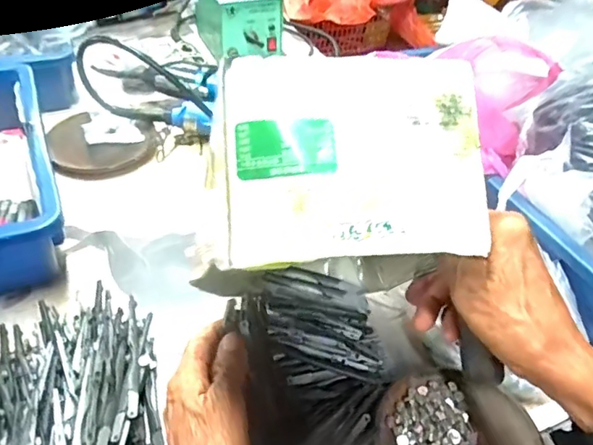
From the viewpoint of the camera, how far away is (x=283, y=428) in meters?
0.358

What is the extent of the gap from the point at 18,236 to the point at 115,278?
0.088m

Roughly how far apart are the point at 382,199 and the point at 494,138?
324mm

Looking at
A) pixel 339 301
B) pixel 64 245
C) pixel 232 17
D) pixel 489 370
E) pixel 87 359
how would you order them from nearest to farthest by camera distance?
pixel 489 370, pixel 87 359, pixel 339 301, pixel 64 245, pixel 232 17

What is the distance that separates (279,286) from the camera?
0.398 m

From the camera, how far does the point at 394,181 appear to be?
244 mm

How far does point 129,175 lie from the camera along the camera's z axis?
573 mm

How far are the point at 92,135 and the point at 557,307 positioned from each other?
20.71 inches

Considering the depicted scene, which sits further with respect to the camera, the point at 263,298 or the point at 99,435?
the point at 263,298

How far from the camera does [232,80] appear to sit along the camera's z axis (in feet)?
0.827

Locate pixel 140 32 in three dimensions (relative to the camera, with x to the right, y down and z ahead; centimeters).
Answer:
(-24.4, -29.8, 86.0)

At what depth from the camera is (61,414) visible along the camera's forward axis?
335 millimetres

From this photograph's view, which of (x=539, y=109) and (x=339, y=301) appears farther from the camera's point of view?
(x=539, y=109)

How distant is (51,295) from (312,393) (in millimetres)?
236

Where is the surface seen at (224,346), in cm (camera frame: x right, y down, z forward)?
(-4.6, 7.9, 34.7)

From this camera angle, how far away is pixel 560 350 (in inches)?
10.07

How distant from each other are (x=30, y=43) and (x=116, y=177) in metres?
0.214

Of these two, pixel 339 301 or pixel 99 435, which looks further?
pixel 339 301

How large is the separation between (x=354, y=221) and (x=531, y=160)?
0.301 m

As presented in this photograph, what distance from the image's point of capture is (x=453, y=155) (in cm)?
25.6

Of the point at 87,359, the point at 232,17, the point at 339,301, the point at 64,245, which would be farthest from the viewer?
the point at 232,17

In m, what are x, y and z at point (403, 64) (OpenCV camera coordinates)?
(0.054, -0.079, 0.269)

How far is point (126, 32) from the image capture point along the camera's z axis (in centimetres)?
86.9
